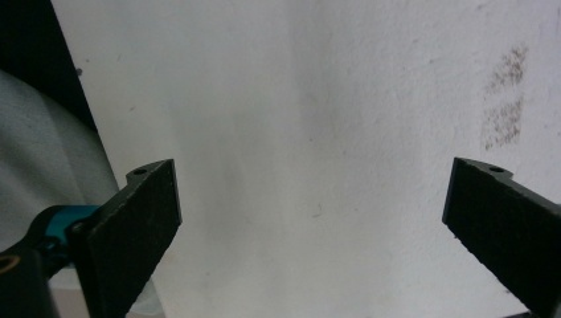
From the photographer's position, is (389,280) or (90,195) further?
(90,195)

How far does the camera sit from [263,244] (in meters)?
0.167

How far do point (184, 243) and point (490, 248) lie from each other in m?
0.141

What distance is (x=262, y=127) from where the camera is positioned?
0.490 feet

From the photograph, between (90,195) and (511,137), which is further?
(90,195)

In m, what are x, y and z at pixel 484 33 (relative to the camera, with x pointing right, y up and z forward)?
(0.108, 0.066, 0.150)

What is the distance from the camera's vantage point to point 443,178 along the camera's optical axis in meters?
0.170

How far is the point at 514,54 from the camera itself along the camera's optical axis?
0.509ft

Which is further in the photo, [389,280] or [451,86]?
[389,280]

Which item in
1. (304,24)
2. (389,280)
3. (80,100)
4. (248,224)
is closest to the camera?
(304,24)

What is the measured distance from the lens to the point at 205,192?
0.509 feet

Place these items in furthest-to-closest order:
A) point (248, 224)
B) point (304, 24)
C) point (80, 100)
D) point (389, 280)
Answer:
1. point (80, 100)
2. point (389, 280)
3. point (248, 224)
4. point (304, 24)

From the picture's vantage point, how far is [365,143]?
158 millimetres

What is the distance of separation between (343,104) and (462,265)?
137mm

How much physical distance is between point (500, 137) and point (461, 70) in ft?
0.160

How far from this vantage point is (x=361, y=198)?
0.547ft

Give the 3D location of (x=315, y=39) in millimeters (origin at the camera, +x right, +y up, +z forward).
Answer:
(17, 59, 141)

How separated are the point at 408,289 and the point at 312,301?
0.064 metres

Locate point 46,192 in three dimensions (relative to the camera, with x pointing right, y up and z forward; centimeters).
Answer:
(-18.5, -2.7, 22.7)

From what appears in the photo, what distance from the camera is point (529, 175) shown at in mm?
176

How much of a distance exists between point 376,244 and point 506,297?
110mm

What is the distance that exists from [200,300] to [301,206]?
83mm

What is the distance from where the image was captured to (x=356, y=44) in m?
0.144
